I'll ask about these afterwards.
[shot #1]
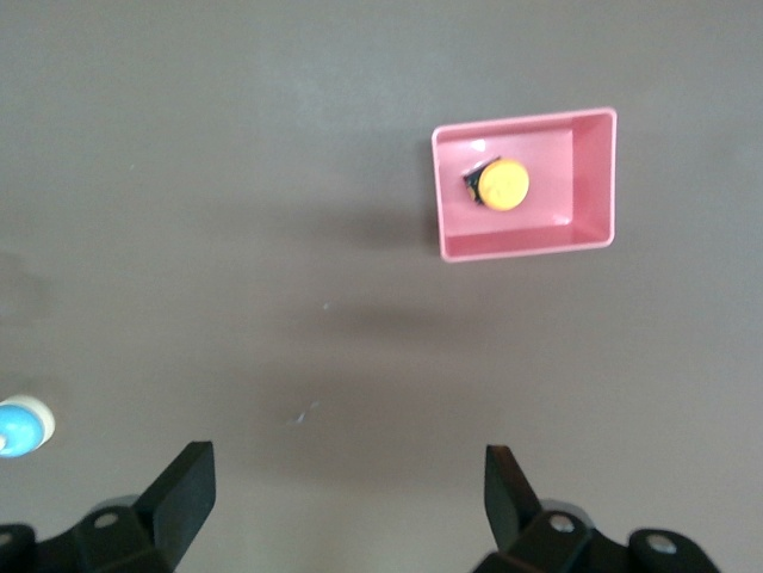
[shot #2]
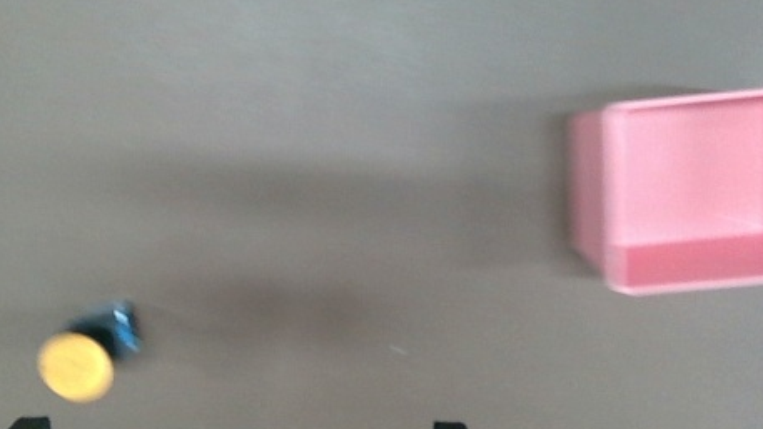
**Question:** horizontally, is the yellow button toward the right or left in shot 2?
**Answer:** left

